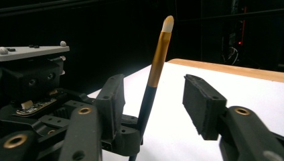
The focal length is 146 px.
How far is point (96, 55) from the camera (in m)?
1.14
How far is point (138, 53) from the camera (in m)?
1.42
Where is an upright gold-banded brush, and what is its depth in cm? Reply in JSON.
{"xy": [154, 74], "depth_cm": 9.5}
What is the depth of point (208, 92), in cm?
7.5
